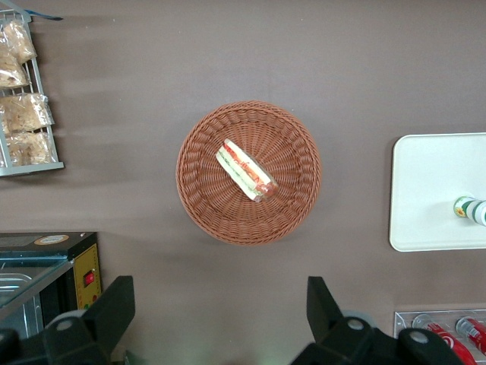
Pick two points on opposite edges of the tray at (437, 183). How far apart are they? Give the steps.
Actual size ≈ 25.4 cm
Endpoints: (437, 134), (437, 249)
Size in the image = 249 - 134 = 115 px
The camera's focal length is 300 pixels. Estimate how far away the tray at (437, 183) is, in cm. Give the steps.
Depth = focal length × actual size / size in the image = 300 × 25.4 / 115 = 66.3 cm
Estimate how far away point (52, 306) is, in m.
0.522
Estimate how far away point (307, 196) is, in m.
0.580
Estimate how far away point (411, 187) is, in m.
0.632
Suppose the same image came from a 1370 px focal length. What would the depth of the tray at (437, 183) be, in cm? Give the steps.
Depth = focal length × actual size / size in the image = 1370 × 25.4 / 115 = 302.6 cm
